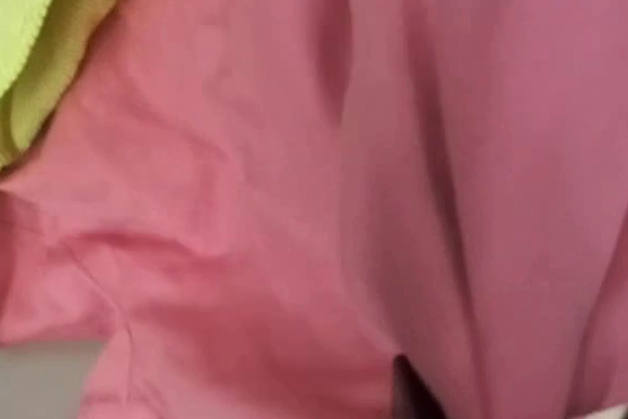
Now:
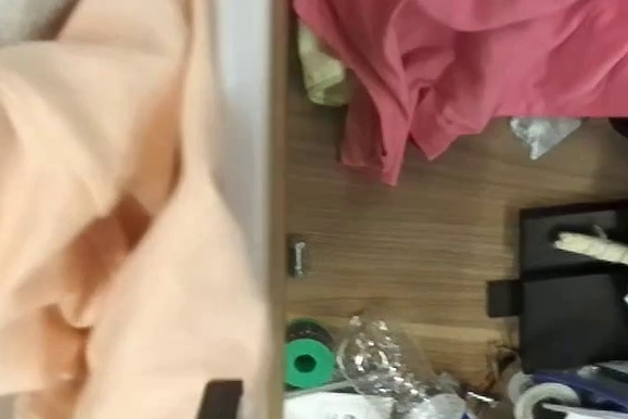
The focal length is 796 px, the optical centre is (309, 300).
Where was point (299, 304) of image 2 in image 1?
hidden
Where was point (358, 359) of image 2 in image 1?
hidden
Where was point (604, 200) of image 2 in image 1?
out of view
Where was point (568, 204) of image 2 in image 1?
out of view
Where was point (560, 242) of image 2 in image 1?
out of view
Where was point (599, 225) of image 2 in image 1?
out of view
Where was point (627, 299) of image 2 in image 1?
out of view
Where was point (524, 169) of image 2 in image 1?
out of view
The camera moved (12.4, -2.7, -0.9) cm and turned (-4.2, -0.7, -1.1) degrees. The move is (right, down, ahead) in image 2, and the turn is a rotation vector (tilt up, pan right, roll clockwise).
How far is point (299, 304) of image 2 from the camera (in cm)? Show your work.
In image 1: hidden, so can't triangulate
Depth by eye ≈ 66.9 cm
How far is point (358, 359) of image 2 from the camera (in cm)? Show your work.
In image 1: hidden, so can't triangulate
Depth by eye ≈ 67.1 cm
